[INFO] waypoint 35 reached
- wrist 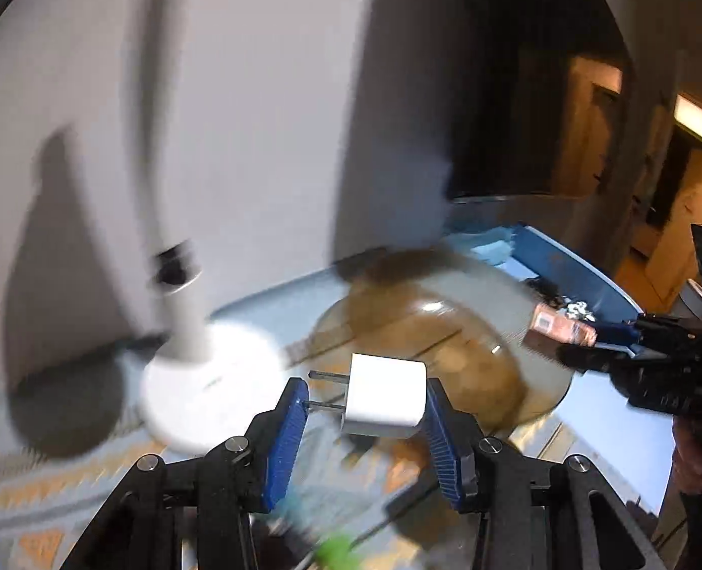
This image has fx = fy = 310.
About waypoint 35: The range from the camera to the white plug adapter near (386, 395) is 4.1 inches.
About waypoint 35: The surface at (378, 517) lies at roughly 8.0 inches from the camera.
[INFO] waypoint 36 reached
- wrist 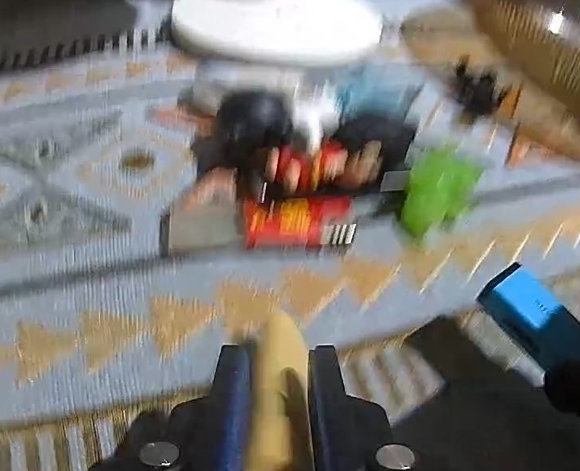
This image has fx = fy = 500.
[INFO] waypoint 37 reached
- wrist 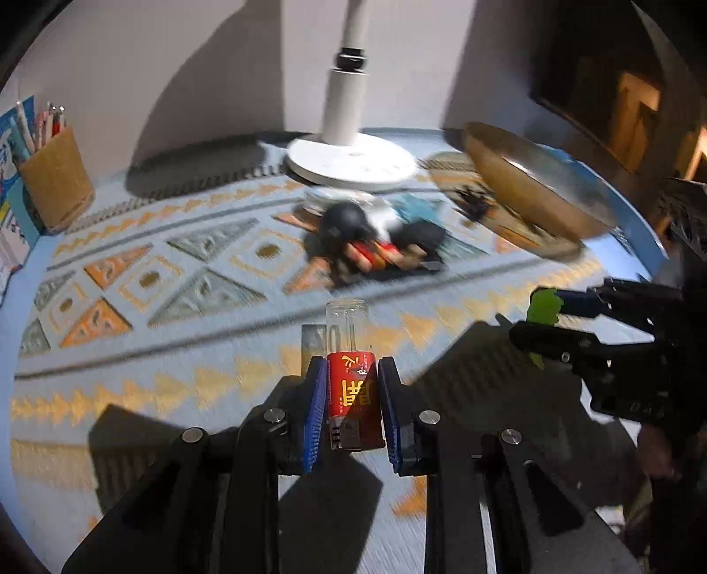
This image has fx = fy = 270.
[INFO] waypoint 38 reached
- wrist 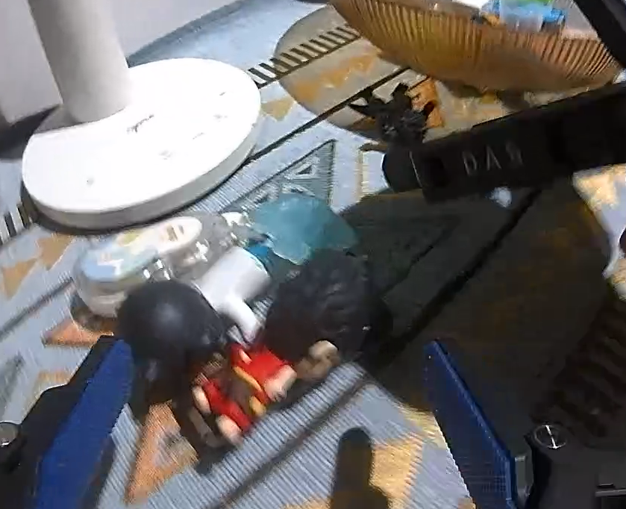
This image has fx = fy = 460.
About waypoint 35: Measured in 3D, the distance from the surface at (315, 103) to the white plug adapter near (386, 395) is 11.9 inches.
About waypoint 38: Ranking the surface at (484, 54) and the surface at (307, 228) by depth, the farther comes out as the surface at (484, 54).
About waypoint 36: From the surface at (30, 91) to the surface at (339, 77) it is 7.9 inches.
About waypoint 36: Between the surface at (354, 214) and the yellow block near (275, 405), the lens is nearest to the yellow block near (275, 405).
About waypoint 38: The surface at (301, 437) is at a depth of 6.0 inches.
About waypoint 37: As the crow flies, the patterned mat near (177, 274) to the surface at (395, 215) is 6.9 inches.
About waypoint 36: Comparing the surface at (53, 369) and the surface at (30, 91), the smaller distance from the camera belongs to the surface at (53, 369).
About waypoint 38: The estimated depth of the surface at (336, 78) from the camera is 11.9 inches.
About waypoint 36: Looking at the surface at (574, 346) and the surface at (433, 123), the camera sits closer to the surface at (574, 346).
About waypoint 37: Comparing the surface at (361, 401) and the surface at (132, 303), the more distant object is the surface at (132, 303).
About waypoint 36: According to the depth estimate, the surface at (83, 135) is 9.7 inches from the camera.
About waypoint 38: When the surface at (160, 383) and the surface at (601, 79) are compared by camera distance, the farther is the surface at (601, 79).
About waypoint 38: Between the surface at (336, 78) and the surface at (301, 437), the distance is 9.4 inches.
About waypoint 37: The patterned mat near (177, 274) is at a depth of 6.9 inches.
